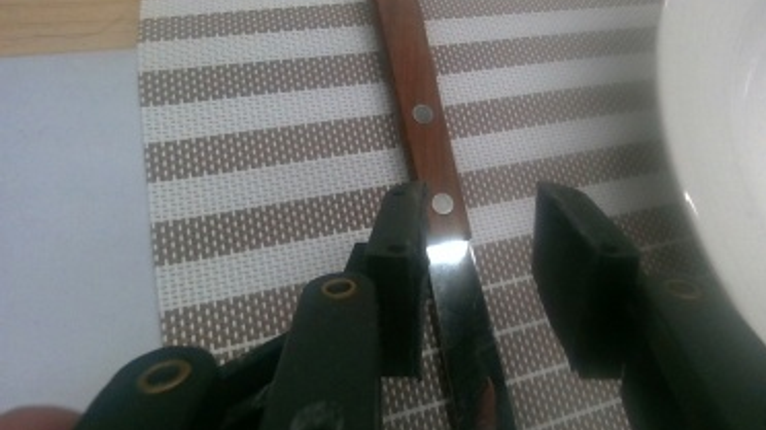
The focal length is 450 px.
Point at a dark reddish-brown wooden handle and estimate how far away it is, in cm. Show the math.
Position in the image: (390, 1)
Opposite edges: (398, 105), (440, 96)
Apparent span = sqrt((440 - 398)^2 + (105 - 96)^2) = 43 px
True span ≈ 1.3 cm
Depth = focal length * true span / apparent span = 450 * 1.3 / 43 = 13.6 cm
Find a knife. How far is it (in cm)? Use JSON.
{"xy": [482, 418], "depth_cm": 11.4}
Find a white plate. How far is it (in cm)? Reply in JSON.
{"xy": [764, 42], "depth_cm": 14.9}
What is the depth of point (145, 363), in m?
0.061
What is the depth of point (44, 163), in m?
0.115
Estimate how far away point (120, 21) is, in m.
0.141
